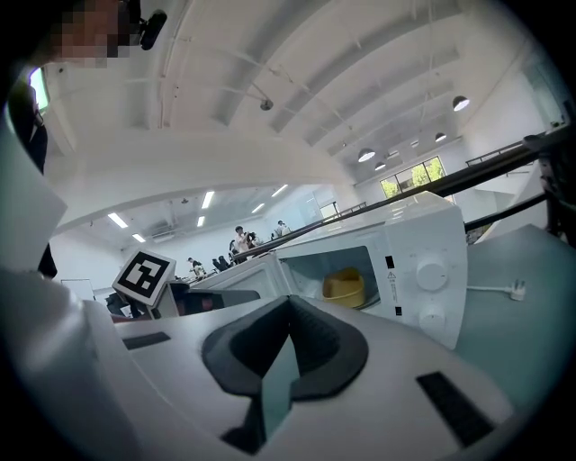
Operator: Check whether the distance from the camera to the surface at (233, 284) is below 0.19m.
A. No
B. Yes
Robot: A
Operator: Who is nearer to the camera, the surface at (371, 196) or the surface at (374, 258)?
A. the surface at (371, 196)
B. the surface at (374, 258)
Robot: B
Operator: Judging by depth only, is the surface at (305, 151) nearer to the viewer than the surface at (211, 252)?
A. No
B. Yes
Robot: B
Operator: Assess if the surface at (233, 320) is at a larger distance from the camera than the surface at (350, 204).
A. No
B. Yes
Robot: A
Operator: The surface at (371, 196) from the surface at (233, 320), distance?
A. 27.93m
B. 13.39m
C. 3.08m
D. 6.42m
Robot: D
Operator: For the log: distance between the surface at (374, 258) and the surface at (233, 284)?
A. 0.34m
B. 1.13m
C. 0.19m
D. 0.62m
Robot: A
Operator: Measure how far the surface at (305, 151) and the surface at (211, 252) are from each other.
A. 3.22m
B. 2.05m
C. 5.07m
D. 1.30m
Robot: C
